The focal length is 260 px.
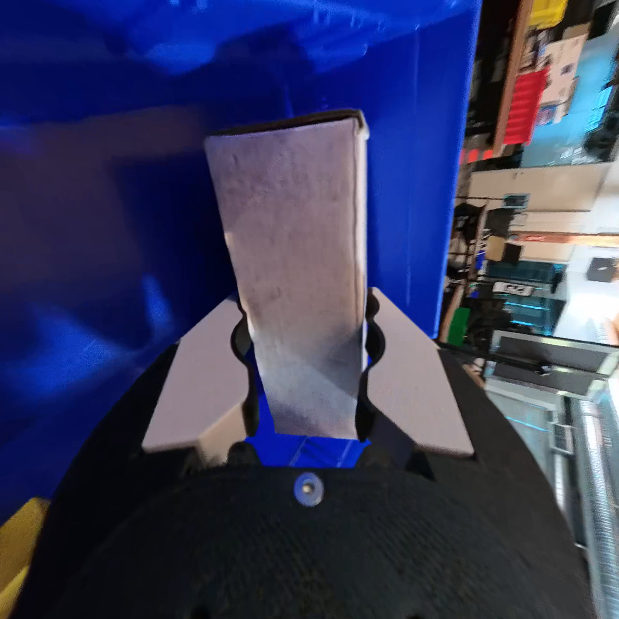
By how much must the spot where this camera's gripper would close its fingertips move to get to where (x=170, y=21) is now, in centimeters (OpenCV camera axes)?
(-2.9, -4.6, -9.8)

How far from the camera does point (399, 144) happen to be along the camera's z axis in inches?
6.27

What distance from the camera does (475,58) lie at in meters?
1.69

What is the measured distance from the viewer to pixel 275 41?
8.5 centimetres

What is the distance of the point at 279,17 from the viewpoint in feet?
0.23

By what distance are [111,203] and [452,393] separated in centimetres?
14.0

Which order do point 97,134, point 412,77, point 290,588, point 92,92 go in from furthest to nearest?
point 412,77 → point 97,134 → point 92,92 → point 290,588

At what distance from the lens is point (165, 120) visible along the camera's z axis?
11.3 cm

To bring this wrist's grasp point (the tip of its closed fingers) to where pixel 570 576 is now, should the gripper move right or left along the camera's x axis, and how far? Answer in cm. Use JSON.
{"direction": "right", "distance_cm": 4.3}

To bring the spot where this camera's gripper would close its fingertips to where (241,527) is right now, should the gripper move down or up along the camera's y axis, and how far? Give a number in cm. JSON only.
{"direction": "down", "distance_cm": 5.2}

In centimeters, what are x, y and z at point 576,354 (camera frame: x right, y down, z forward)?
(83.5, 14.1, 81.0)

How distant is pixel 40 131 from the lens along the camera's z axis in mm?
84

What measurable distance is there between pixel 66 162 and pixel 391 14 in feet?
0.43

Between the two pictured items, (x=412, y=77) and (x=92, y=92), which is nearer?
(x=92, y=92)

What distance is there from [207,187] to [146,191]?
0.03m

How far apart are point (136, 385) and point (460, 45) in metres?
0.20

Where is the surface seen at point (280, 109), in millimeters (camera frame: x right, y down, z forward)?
(-19, -126, 164)

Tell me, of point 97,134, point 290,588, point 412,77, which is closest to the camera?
point 290,588

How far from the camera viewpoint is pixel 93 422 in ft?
0.38

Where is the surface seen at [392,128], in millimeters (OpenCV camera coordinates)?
(50, -109, 156)

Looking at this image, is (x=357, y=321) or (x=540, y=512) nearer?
(x=540, y=512)

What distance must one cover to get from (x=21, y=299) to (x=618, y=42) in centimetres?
809.4

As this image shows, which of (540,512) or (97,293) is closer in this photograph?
(540,512)

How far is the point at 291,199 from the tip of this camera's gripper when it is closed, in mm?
67

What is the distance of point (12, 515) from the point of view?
0.327 feet

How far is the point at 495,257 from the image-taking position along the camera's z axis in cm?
374.8

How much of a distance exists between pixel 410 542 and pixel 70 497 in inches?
2.56
